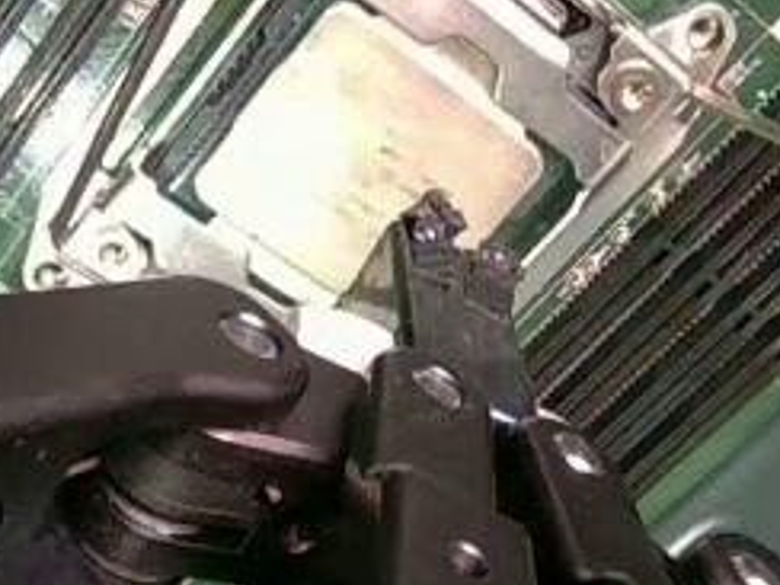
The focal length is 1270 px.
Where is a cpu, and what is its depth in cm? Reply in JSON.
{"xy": [356, 148], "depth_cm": 19.0}
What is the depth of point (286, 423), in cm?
11.6
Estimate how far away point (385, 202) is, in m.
0.195
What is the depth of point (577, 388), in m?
0.221
